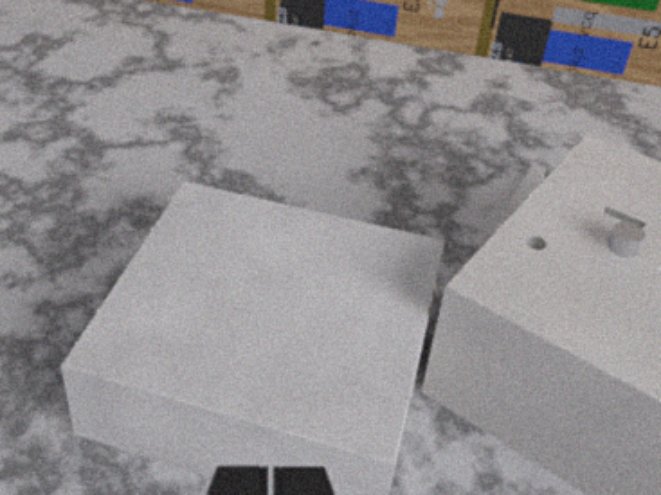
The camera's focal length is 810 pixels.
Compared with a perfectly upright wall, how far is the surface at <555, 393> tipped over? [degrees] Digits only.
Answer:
0
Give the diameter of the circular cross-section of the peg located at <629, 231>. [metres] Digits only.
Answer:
0.015
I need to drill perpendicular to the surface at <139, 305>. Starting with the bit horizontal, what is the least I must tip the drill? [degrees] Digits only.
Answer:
90
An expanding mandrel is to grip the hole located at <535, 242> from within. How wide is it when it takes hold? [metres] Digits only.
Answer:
0.011
